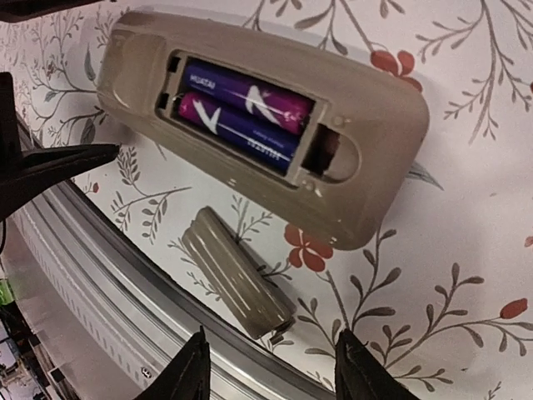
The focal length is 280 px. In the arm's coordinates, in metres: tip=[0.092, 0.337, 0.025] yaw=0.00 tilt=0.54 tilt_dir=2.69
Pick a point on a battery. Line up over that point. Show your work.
Battery: at (286, 108)
Going straight down, the gripper lands at: (285, 326)
Gap right in the image ≈ 0.008 m
Gap up in the image ≈ 0.078 m
Image right, in the arm's axes = (cos(yaw), sin(yaw)) = (cos(0.00), sin(0.00)) = (1.000, 0.000)
Image up, in the arm's axes = (-sin(yaw), cos(yaw)) = (0.000, 1.000)
Move = gap right × image right + gap up × image up = 0.008 × (1.000, 0.000) + 0.078 × (0.000, 1.000) = (0.008, 0.078) m
Goal = tip + move = (0.092, 0.337) + (0.008, 0.078) = (0.100, 0.415) m
Length of the move = √(0.008² + 0.078²) = 0.078 m
Already lined up (within 0.02 m)? 0.078 ≥ 0.02, so no
